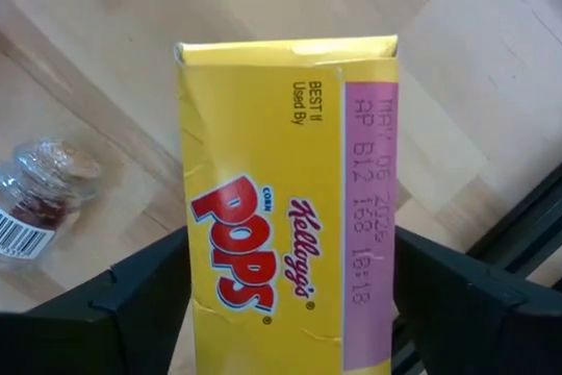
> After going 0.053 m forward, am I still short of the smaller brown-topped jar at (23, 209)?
no
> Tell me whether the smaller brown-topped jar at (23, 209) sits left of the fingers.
yes
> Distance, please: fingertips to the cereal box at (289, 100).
5.9 cm from the fingertips.
